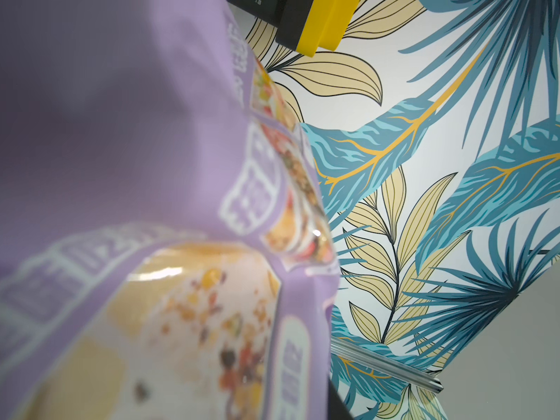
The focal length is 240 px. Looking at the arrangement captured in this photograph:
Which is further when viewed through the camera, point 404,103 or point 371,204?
point 371,204

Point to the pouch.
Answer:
[72, 127]

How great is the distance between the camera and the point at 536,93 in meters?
0.514

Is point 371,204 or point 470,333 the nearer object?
point 371,204

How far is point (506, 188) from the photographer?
599mm

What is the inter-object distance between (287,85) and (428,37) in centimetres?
27.4

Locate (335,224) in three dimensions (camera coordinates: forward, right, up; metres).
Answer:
(0.636, 0.142, -0.035)

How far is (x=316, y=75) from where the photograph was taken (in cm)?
49.1

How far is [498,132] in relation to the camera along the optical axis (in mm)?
544

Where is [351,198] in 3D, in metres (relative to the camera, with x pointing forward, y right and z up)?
(0.607, 0.175, 0.027)

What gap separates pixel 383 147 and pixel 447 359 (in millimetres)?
747

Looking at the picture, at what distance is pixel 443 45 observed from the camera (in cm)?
47.4

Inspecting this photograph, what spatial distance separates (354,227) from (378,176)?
0.447 ft

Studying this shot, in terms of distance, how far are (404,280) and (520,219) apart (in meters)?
0.297

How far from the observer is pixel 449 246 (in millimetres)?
669

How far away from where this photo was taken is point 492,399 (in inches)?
28.65

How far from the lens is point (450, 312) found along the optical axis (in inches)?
30.22
